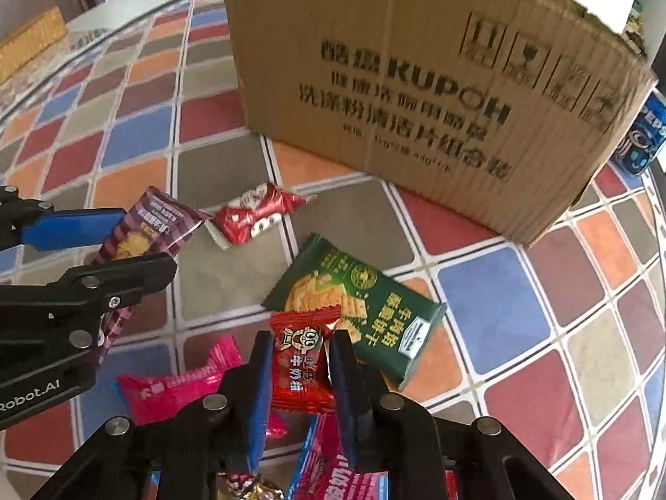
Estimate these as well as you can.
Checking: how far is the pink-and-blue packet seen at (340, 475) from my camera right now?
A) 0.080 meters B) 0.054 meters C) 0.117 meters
C
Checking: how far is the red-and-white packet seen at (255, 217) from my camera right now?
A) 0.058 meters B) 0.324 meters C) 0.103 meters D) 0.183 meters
D
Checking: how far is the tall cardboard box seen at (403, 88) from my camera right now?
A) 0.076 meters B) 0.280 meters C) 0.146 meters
C
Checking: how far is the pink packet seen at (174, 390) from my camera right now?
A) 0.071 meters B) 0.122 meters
B
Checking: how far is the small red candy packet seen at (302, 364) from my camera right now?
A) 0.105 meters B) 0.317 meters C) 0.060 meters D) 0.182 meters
A
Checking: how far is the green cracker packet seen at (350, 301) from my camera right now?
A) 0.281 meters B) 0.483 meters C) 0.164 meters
C
